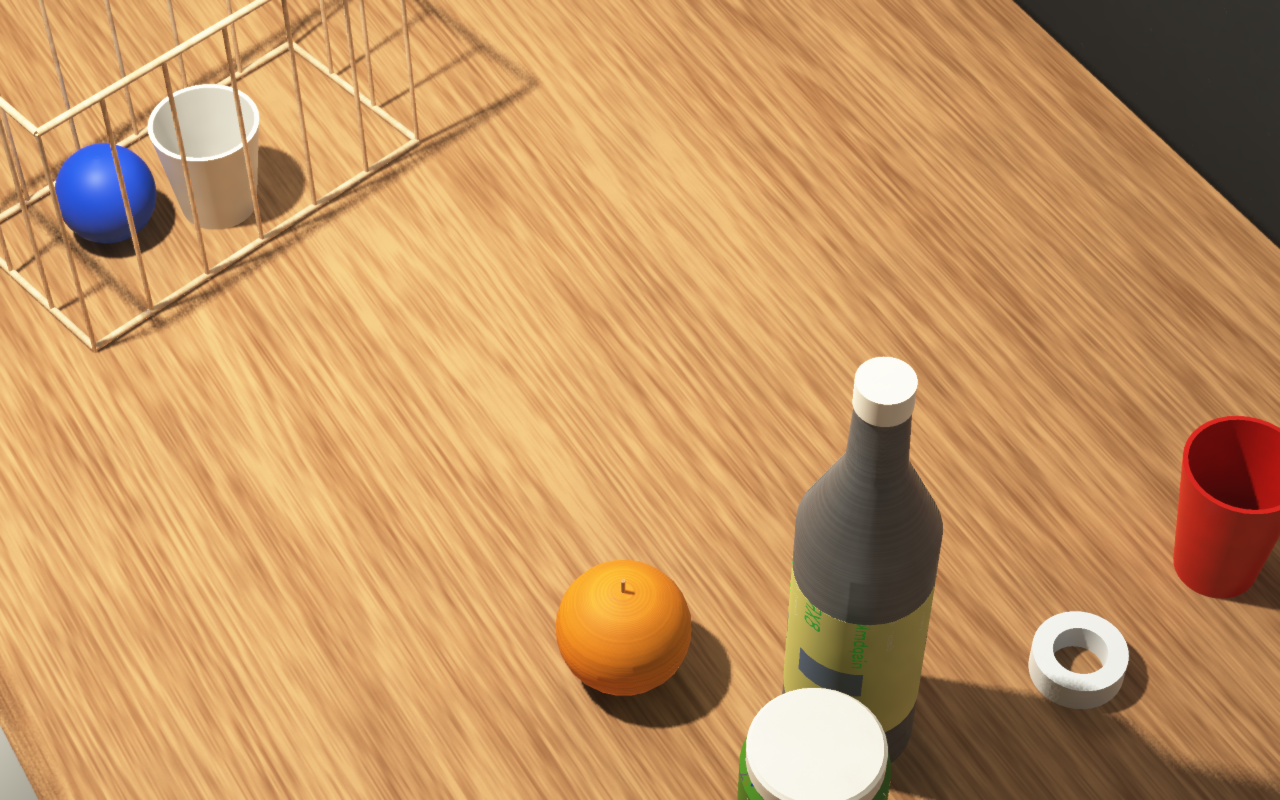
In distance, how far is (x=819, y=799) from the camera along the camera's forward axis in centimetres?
118.8

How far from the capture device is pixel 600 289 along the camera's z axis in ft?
5.248

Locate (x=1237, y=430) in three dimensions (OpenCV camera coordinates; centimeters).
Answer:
(34.9, 1.8, 140.6)

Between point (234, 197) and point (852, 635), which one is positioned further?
point (234, 197)

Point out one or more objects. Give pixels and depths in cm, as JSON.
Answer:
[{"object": "ball", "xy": [101, 195], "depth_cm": 157.8}]

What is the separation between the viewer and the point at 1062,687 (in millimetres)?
1377

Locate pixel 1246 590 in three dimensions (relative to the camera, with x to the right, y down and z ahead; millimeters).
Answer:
(363, 114, 1441)

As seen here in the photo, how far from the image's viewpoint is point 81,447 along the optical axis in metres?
1.515

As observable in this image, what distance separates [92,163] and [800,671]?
606 millimetres

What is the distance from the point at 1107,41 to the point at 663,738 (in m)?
0.888

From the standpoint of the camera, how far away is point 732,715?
54.59 inches

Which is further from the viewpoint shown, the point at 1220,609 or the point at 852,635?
the point at 1220,609

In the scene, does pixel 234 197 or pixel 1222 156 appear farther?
pixel 1222 156

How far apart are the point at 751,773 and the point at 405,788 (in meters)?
0.244

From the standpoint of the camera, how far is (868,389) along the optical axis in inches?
45.28

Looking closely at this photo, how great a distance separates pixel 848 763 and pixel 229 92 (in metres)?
0.682

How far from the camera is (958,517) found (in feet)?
4.847

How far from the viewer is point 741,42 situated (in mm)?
1755
